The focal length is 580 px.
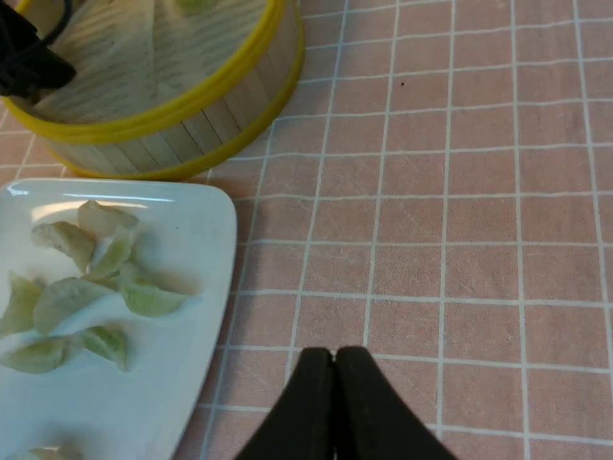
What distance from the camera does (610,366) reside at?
31.2 centimetres

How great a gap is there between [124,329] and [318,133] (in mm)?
206

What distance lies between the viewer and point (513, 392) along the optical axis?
322 mm

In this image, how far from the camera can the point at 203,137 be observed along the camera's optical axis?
1.444 ft

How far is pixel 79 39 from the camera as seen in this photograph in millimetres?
531

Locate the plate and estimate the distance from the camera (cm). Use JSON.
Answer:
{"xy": [188, 223], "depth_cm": 44.2}

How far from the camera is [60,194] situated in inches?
19.65

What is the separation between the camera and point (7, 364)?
0.429 m

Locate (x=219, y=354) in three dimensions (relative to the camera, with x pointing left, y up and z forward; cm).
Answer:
(5.9, -8.4, 39.1)

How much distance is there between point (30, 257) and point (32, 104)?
12.5 centimetres

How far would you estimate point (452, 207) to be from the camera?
386mm

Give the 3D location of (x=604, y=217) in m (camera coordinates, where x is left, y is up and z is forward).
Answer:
(-0.181, 0.008, 0.351)

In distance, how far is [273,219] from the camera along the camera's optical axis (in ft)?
1.400

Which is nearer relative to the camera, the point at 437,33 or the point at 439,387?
the point at 439,387

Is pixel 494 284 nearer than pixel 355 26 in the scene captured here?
Yes

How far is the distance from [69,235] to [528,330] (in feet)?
1.111

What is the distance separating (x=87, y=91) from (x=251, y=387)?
0.925 ft

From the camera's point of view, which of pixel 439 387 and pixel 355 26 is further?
pixel 355 26
